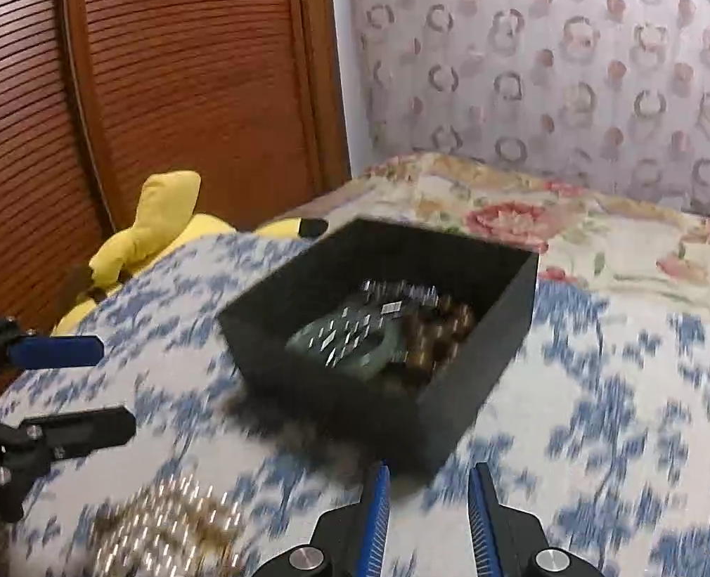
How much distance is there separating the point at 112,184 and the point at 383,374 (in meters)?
0.858

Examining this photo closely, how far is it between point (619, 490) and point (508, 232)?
925mm

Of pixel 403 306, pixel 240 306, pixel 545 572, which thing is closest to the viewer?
pixel 545 572

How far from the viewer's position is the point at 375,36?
1.995 m

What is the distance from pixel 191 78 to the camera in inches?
36.56

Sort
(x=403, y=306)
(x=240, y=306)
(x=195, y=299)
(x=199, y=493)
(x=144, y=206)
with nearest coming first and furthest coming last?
(x=199, y=493), (x=240, y=306), (x=403, y=306), (x=195, y=299), (x=144, y=206)

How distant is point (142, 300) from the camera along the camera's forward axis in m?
0.391

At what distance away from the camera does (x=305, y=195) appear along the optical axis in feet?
4.582

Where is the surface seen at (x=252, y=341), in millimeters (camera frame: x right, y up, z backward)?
(-50, -24, -205)

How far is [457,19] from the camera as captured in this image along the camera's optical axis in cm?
173.8

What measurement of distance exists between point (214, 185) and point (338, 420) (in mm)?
1014

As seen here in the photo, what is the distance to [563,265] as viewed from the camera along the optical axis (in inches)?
33.68

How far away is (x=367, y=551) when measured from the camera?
0.244 ft

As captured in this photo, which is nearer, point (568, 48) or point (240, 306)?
point (240, 306)

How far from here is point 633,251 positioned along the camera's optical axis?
0.883 m

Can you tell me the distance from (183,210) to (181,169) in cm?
34.2

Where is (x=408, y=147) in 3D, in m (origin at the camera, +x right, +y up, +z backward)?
(0.258, 0.765, -2.235)

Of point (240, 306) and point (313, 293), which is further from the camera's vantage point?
point (313, 293)

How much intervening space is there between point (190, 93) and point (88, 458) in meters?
0.953

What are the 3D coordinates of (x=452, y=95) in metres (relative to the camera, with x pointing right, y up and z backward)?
(0.433, 0.968, -1.958)

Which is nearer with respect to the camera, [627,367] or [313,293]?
[627,367]

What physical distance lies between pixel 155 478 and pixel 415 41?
220.0 centimetres

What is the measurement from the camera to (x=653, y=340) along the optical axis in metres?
0.224
